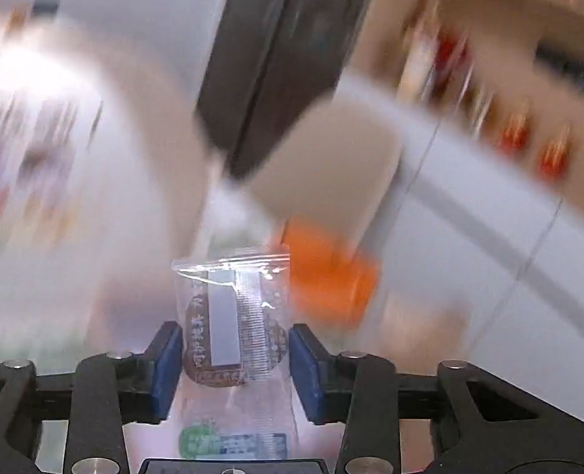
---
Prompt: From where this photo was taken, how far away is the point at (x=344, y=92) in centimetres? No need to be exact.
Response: approx. 147 cm

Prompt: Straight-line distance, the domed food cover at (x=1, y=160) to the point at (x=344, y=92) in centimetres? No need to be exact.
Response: approx. 124 cm

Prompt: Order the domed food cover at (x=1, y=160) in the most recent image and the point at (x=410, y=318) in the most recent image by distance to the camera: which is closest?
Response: the domed food cover at (x=1, y=160) in the most recent image

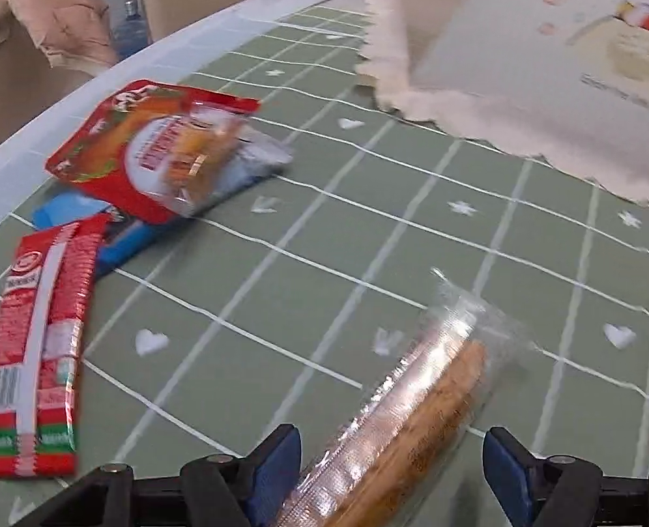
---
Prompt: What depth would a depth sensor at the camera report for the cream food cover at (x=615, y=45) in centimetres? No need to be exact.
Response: approx. 27 cm

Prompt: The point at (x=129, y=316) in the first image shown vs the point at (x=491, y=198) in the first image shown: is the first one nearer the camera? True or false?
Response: true

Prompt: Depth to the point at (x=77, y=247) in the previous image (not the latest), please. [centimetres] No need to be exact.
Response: approx. 45 cm

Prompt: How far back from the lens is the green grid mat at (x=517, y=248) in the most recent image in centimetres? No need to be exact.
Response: approx. 24 cm

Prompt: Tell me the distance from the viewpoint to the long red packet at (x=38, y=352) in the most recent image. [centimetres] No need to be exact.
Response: approx. 19 cm

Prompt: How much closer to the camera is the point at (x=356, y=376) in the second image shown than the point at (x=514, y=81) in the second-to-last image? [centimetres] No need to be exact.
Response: 109 cm

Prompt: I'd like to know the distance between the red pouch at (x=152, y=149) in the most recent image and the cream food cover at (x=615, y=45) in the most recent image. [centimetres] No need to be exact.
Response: approx. 31 cm

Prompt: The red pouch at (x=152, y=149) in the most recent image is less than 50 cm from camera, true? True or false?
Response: true

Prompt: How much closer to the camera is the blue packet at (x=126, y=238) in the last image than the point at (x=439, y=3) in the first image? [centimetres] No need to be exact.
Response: 118 cm

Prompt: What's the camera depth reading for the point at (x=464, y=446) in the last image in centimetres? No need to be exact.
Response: approx. 17 cm

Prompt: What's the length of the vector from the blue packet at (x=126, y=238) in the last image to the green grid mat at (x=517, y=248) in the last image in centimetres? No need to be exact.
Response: approx. 21 cm

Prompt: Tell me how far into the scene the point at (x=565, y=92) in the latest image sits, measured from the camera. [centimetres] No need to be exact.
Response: approx. 30 cm

